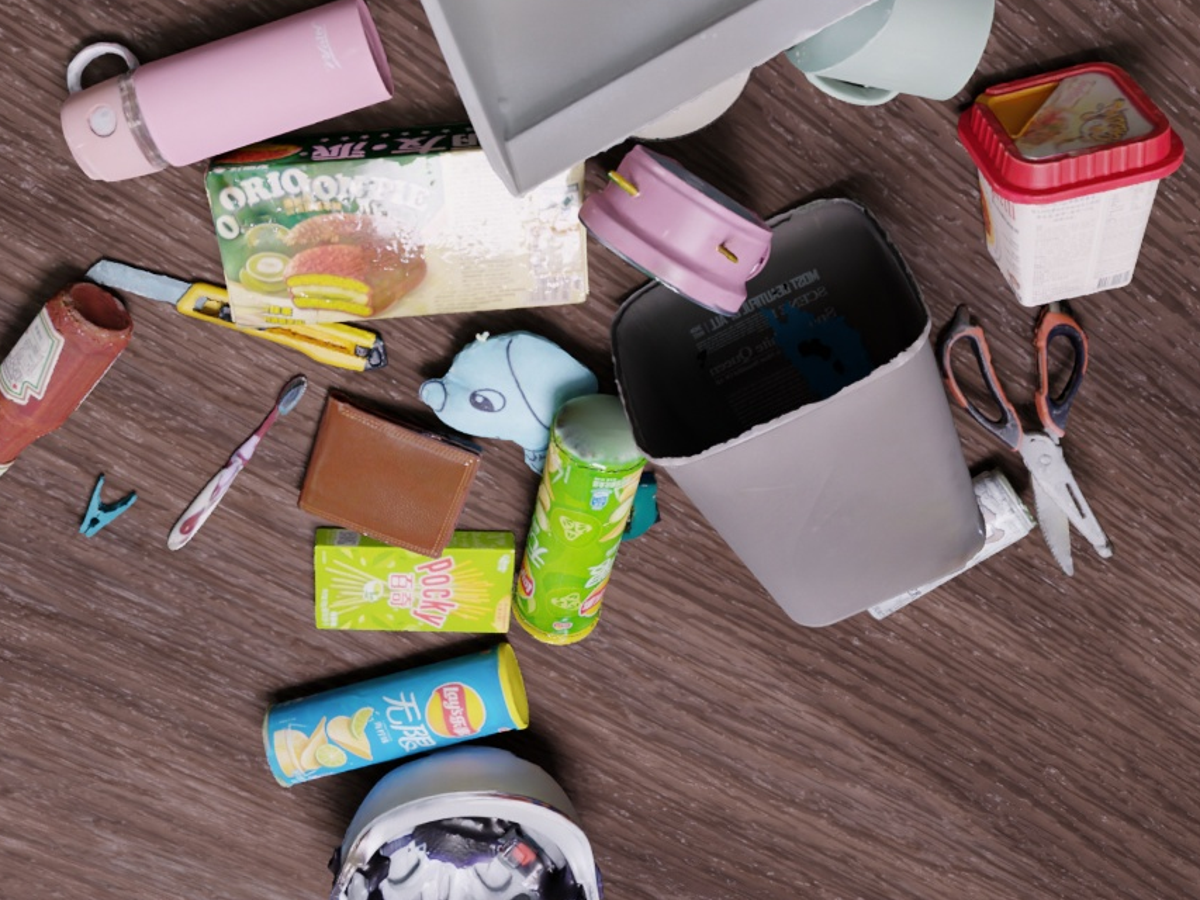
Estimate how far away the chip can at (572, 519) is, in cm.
94.7
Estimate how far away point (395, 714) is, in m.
1.035
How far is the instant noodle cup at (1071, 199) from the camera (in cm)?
84.8
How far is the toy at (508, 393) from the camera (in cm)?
93.7
